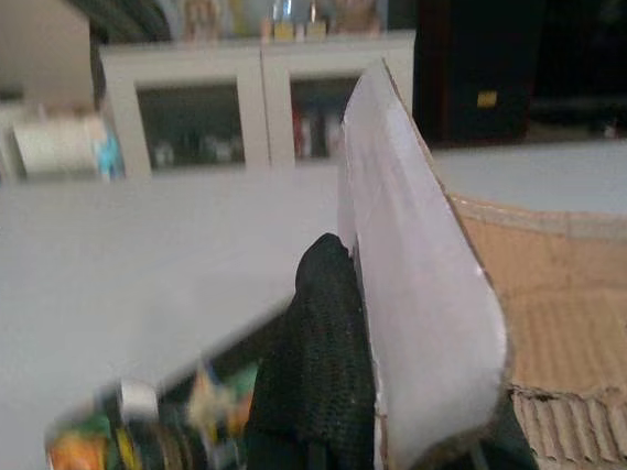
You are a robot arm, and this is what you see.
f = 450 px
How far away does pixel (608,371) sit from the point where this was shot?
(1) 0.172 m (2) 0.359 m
1
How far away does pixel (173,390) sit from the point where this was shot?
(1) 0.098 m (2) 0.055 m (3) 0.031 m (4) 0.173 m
4
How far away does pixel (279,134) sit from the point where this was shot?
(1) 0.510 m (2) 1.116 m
2
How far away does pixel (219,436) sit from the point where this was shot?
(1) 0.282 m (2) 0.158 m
2
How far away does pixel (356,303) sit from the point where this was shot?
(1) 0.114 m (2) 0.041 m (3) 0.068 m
3
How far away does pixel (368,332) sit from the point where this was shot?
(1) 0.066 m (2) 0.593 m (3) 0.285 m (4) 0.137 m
1
